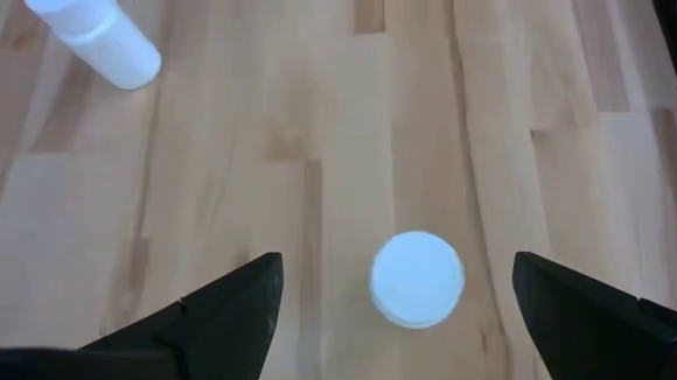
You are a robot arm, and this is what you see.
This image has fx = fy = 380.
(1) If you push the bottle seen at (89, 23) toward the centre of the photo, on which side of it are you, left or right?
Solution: left
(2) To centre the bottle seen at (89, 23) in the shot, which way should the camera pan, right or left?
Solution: left
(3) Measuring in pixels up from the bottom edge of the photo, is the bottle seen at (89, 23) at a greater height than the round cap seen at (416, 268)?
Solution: yes
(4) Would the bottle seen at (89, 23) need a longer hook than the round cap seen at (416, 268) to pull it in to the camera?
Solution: yes
